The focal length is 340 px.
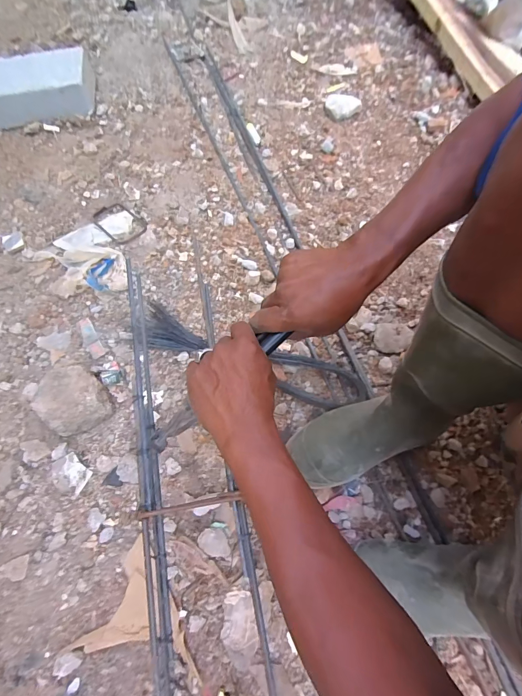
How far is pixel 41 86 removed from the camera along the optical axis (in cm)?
80.0

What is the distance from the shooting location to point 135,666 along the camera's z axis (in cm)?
41.2

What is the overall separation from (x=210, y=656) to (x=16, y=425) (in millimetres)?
438

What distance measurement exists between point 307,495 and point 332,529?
0.100 ft

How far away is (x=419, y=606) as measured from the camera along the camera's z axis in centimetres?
40.7

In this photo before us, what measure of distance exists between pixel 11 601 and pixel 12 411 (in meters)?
0.267

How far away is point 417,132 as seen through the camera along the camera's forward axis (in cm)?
85.6

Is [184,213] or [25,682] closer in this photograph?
[25,682]

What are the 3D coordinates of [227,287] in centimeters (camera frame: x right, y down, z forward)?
(-6.6, -11.6, 66.9)

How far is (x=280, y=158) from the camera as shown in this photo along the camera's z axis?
827 mm

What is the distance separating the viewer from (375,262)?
33.0 centimetres

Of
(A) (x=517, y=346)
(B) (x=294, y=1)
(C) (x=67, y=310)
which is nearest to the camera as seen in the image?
(A) (x=517, y=346)

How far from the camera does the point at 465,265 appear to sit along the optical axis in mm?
241

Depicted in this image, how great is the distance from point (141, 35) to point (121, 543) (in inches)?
52.61

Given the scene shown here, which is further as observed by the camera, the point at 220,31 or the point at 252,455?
the point at 220,31

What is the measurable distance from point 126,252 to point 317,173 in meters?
0.471

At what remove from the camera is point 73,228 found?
0.723 m

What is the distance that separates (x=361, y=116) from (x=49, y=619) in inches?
46.25

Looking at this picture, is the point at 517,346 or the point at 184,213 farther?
the point at 184,213

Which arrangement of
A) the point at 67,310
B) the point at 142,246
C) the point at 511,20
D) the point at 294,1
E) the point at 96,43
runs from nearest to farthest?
1. the point at 67,310
2. the point at 142,246
3. the point at 511,20
4. the point at 96,43
5. the point at 294,1

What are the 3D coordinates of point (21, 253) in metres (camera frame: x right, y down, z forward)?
(-0.483, -0.190, 0.688)

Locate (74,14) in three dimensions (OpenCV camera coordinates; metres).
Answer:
(-0.576, -1.028, 1.081)

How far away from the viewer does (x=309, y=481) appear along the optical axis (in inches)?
18.78
